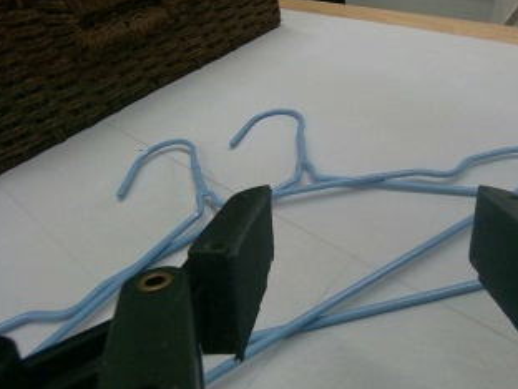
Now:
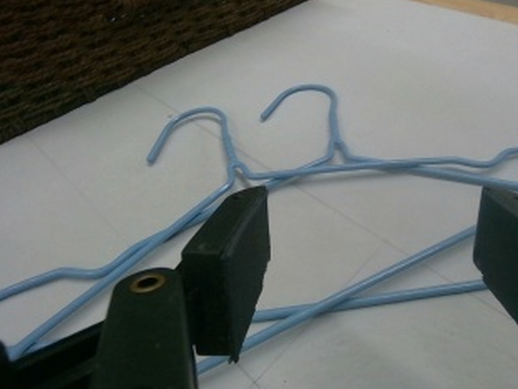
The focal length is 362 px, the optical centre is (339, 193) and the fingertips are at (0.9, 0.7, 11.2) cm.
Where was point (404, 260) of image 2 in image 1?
[374, 272]
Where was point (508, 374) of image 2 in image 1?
[480, 380]
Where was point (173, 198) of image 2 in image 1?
[143, 232]
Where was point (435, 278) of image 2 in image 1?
[404, 289]
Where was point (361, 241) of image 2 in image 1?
[330, 259]
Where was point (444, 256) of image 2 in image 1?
[411, 267]
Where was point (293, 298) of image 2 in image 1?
[264, 321]
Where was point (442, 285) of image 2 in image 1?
[411, 295]
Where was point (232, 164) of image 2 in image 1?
[201, 193]
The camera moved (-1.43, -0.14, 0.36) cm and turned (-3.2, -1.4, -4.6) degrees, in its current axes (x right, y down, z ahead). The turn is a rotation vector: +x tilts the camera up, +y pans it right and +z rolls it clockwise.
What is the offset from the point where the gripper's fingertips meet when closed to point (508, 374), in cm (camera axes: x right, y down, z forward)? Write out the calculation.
Match in image 1: (480, 380)
Lens distortion: small
Without the rotation = (480, 380) rotated by (3.2, 1.4, 4.6) degrees = (472, 367)
Disparity in x = 472 − 508 = -36 px
Pixels from centre = 472 − 339 = 133 px
Depth = (focal length × move right − pixels from centre × move ahead) / disparity = (362 × (-1.43) − 133 × 0.36) / (-36) = (-517.66 − 47.88) / (-36) = -565.54 / (-36) = 15.7 cm
Right of the camera = (x − centre x) × depth / focal length = (508 − 339) × 15.7 / 362 = 7.3 cm
Down from the camera = (y − centre y) × depth / focal length = (374 − 193) × 15.7 / 362 = 7.8 cm
From the fingertips = (right, down, depth) − fingertips = (7.3, 7.8, 15.7) − (0.9, 0.7, 11.2) = (6.4, 7.1, 4.5) cm
Between the fingers? no
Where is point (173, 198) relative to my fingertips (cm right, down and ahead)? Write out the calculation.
Match in image 1: (143, 232)
Lens distortion: small
Without the rotation = (143, 232) rotated by (3.2, 1.4, 4.6) degrees = (153, 196)
Disparity in x = 153 − 173 = -20 px
Pixels from centre = 153 − 339 = -186 px
Depth = (focal length × move right − pixels from centre × move ahead) / disparity = (362 × (-1.43) − (-186) × 0.36) / (-20) = (-517.66 − (-66.96)) / (-20) = -450.7 / (-20) = 22.5 cm
Right of the camera = (x − centre x) × depth / focal length = (173 − 339) × 22.5 / 362 = -10.3 cm
Down from the camera = (y − centre y) × depth / focal length = (198 − 193) × 22.5 / 362 = 0.3 cm
From the fingertips = (right, down, depth) − fingertips = (-10.3, 0.3, 22.5) − (0.9, 0.7, 11.2) = (-11.2, -0.4, 11.3) cm
Between the fingers? no
